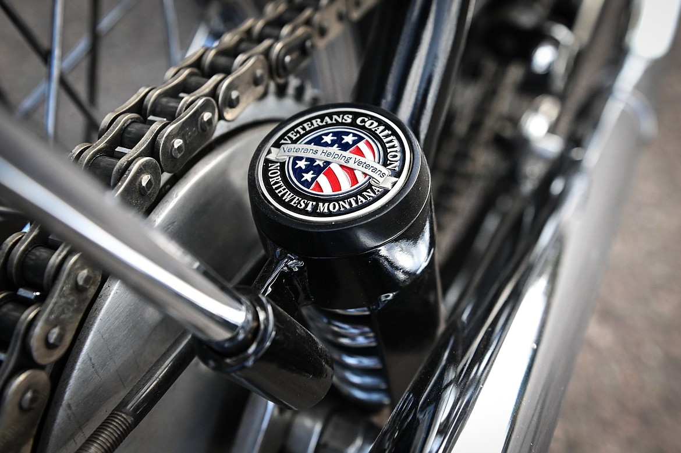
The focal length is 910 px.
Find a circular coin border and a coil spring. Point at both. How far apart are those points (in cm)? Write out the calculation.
Circular coin border: at (372, 204), depth ~ 25.1 cm
Coil spring: at (351, 352), depth ~ 31.4 cm
Gap across the image ~ 5.0 cm
Depth gap = 31.4 - 25.1 = 6.3 cm
Straight-line distance = sqrt(gap across the image**2 + depth gap**2) = sqrt(5.0**2 + 6.3**2) = 8.0 cm
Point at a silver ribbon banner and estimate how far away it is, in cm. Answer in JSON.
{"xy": [335, 158], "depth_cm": 26.1}
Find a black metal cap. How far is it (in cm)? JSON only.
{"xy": [337, 181], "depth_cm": 25.7}
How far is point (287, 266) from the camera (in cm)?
26.0
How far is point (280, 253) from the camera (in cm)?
26.0
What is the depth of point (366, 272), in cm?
26.1
